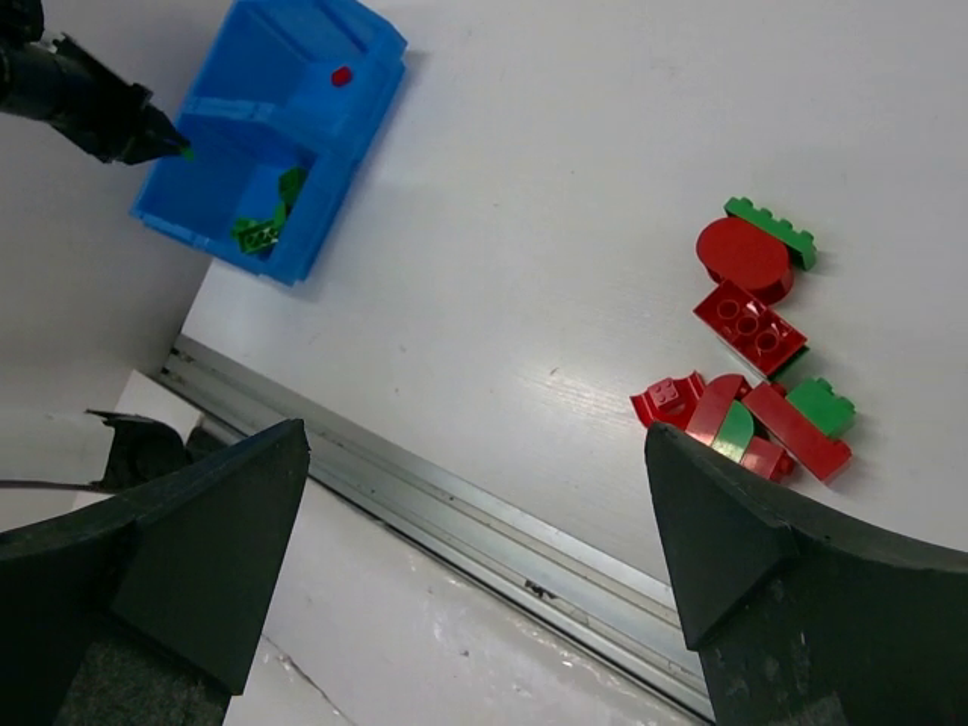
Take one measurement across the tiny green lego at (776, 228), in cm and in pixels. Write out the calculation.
True size: about 6.4 cm
Endpoints: (735, 198), (816, 258)
Apparent size = sqrt((816 - 735)^2 + (258 - 198)^2) = 101 px
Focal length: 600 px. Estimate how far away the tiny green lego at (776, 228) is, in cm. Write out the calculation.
Distance from the camera = focal length * true size / apparent size = 600 * 6.4 / 101 = 38.0 cm
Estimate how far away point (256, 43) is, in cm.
74.4
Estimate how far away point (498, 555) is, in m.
0.461
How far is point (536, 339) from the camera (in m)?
0.487
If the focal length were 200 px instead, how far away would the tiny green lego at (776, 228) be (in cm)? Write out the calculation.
Distance from the camera = focal length * true size / apparent size = 200 * 6.4 / 101 = 12.7 cm
